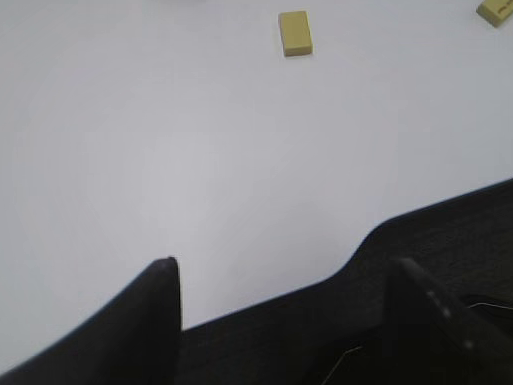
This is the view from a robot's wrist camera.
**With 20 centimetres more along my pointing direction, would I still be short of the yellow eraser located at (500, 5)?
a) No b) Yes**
b) Yes

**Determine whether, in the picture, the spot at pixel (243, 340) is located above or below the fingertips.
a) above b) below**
b) below

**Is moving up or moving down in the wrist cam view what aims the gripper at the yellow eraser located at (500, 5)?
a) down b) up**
b) up

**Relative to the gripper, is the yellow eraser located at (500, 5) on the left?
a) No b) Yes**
a) No

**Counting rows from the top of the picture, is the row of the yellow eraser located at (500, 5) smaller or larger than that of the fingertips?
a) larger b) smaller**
b) smaller

